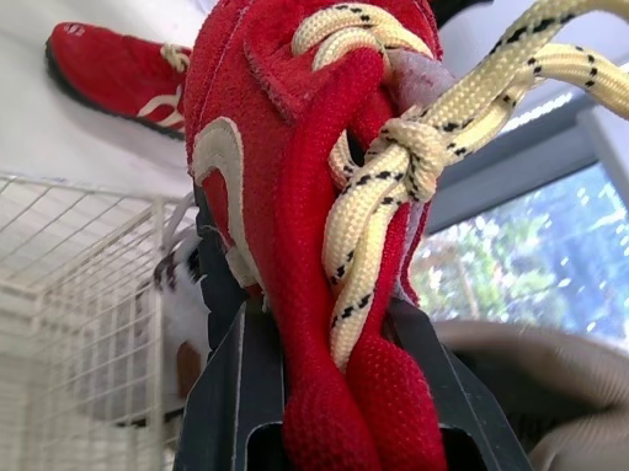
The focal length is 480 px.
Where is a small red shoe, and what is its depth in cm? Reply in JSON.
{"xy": [124, 76], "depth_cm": 36.4}
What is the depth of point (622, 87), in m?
0.065
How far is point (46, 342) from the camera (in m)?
0.272
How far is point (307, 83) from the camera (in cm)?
7.4
